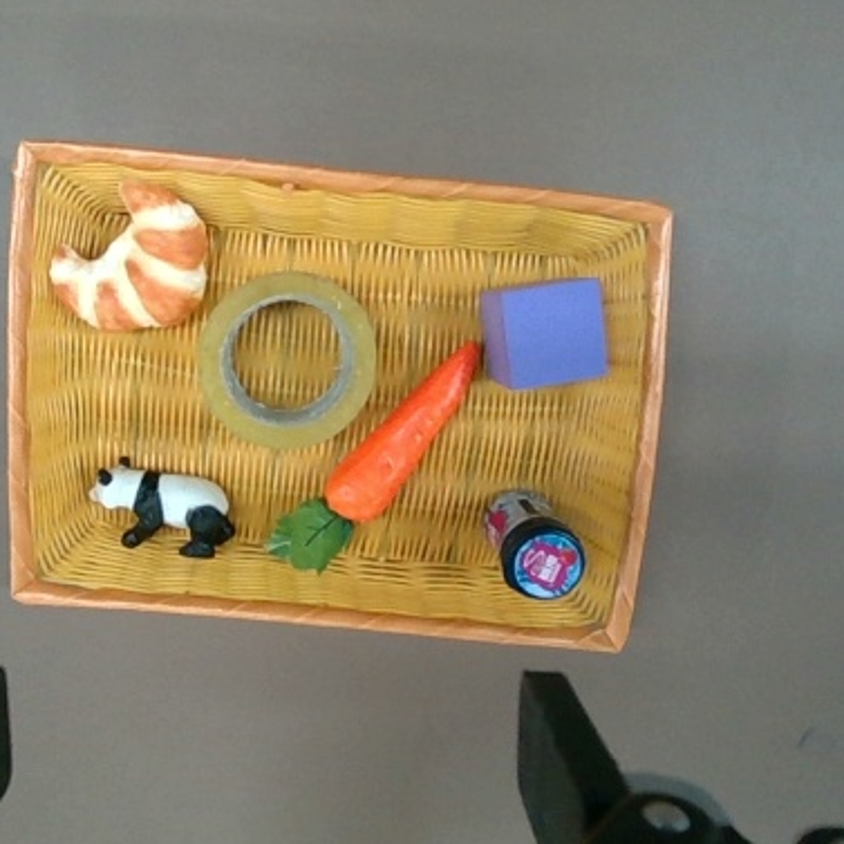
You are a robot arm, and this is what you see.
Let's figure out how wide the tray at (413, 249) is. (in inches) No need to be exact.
Approx. 11 inches.

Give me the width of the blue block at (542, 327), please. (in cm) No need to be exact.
Approx. 7 centimeters.

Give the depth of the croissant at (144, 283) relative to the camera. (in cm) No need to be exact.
Approx. 53 centimeters.

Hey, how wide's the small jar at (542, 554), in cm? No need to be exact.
Approx. 4 centimeters.

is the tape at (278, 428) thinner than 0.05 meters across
No.

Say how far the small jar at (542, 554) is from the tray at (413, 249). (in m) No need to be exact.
Approx. 0.21 meters.

